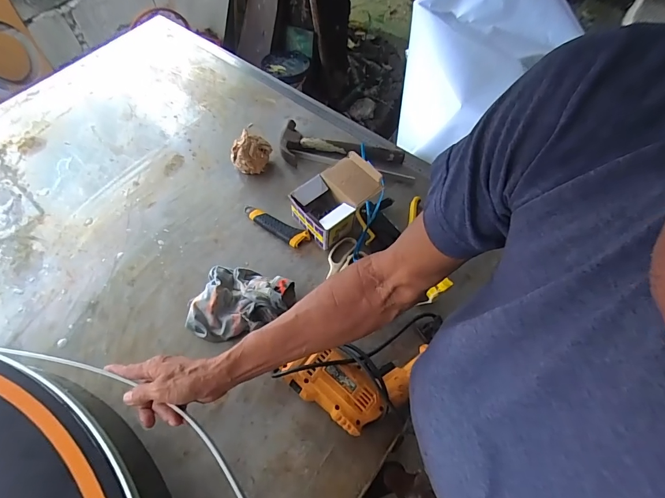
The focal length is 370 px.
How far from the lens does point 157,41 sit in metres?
0.97

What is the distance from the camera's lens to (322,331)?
0.45 meters

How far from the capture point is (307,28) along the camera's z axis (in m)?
1.65

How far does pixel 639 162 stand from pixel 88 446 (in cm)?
58.3

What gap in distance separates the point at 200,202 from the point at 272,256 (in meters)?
0.22

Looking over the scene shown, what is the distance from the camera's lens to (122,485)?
42.9 centimetres

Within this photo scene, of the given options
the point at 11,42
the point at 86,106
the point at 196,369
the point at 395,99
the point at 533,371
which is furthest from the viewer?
the point at 395,99

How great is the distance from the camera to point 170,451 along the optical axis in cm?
57.2

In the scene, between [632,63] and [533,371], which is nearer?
[632,63]

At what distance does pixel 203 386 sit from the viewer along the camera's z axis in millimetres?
447

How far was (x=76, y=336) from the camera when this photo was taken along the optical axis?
642mm

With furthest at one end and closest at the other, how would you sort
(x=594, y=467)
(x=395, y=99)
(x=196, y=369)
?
(x=395, y=99) > (x=196, y=369) > (x=594, y=467)

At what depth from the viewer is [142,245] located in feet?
2.38

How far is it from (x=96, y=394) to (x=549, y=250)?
679 millimetres

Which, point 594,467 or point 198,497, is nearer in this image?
point 594,467

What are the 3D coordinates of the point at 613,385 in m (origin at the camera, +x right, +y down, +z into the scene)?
(0.147, 0.071, 0.212)

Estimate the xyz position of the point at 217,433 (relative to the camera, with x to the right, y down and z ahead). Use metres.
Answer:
(-0.181, 0.285, 0.579)

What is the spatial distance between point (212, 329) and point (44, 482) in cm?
28.5

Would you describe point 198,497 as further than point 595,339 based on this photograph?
Yes

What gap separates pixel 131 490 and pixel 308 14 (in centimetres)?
179.7

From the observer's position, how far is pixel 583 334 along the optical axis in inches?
8.81

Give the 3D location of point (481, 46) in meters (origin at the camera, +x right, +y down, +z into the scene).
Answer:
(0.474, -0.654, 1.186)

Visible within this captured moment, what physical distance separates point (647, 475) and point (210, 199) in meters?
0.76
